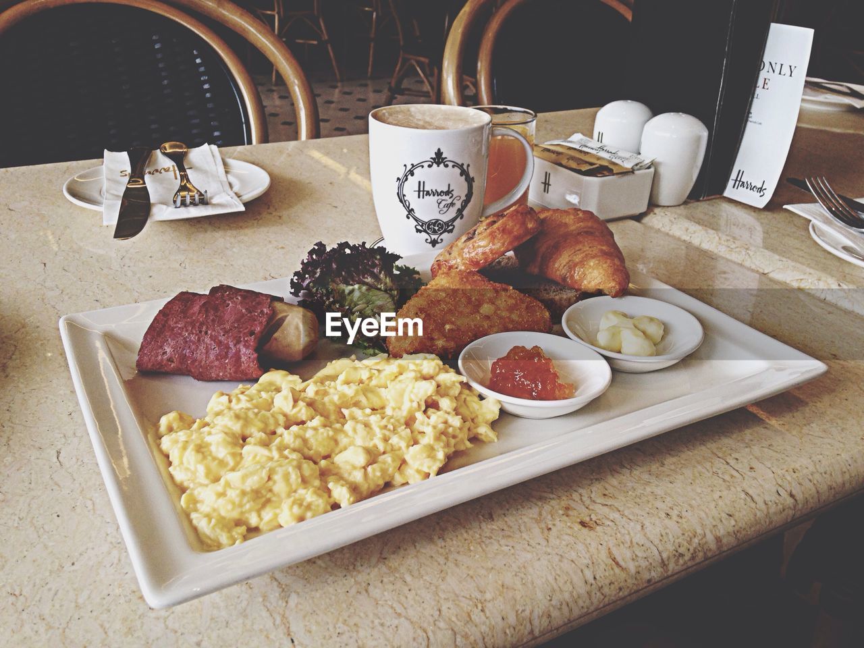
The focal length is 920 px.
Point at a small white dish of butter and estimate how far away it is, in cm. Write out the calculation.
Location: (633, 332)
Opposite edges: (562, 320), (700, 342)
Apparent size = √((700 − 562)² + (342 − 320)²) = 140 px
Actual size ≈ 7.5 cm
Depth = focal length × actual size ÷ apparent size = 920 × 7.5 ÷ 140 = 49.3 cm
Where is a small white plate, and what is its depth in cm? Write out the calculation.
Location: (234, 172)
Opposite edges: (63, 189), (268, 179)
Apparent size = √((268 − 63)² + (189 − 179)²) = 205 px
Actual size ≈ 16.4 cm
Depth = focal length × actual size ÷ apparent size = 920 × 16.4 ÷ 205 = 73.6 cm
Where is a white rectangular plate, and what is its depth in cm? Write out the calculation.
Location: (495, 464)
Opposite edges: (106, 474), (821, 370)
Apparent size = √((821 − 106)² + (474 − 370)²) = 723 px
Actual size ≈ 33.1 cm
Depth = focal length × actual size ÷ apparent size = 920 × 33.1 ÷ 723 = 42.1 cm
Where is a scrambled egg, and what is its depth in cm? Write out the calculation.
Location: (318, 443)
Opposite edges: (173, 478), (495, 401)
Apparent size = √((495 − 173)² + (478 − 401)²) = 331 px
Actual size ≈ 14.4 cm
Depth = focal length × actual size ÷ apparent size = 920 × 14.4 ÷ 331 = 40.0 cm
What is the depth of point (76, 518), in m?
0.397
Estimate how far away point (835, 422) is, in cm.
45.7
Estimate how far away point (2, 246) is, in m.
0.647
